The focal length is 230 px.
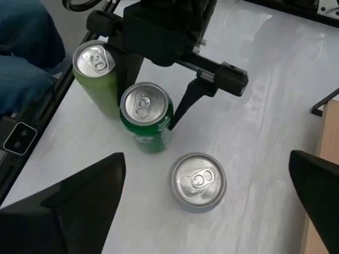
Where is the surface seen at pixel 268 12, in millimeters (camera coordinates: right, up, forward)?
(214, 248, 477)

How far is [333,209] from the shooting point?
74mm

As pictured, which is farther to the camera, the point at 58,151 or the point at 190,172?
the point at 58,151

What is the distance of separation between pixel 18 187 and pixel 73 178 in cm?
35.3

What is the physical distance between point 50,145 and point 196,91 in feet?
0.883

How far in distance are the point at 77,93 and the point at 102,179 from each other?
36.7cm

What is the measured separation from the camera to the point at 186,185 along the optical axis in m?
0.238

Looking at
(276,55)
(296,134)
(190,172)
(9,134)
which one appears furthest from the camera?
(276,55)

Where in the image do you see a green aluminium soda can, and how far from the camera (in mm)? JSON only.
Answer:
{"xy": [145, 116], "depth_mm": 262}

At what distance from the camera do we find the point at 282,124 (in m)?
0.387

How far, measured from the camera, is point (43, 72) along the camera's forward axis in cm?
42.1

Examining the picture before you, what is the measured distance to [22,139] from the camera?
1.171ft

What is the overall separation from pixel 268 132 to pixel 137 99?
0.242m

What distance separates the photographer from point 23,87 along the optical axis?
16.03 inches

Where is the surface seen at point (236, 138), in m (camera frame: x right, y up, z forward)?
(0.114, -0.020, 0.381)

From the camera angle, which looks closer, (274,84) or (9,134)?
(9,134)

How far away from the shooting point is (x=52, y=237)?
6.1cm

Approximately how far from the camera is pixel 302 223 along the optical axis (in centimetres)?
33.8
